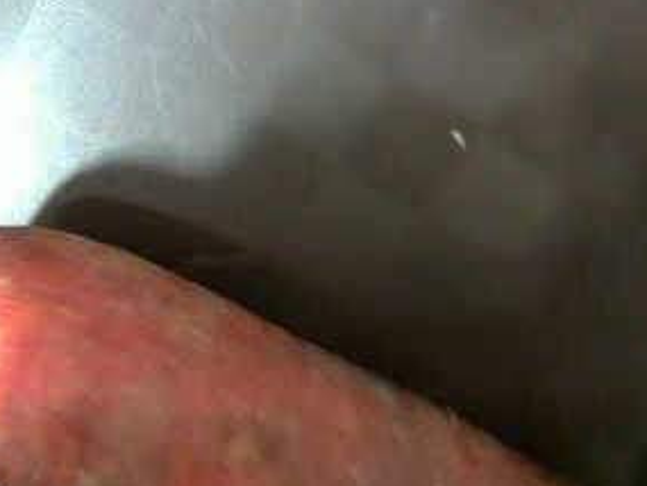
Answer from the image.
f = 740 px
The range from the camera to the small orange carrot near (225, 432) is 0.08 m.
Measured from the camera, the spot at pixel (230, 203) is 0.09 m away.
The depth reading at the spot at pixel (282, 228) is 0.09 m.
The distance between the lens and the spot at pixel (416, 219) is 0.09 m.
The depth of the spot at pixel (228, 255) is 0.09 m.
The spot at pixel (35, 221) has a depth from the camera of 0.09 m.
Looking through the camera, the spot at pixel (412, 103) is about 0.08 m away.
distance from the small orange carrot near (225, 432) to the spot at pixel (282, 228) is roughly 0.03 m
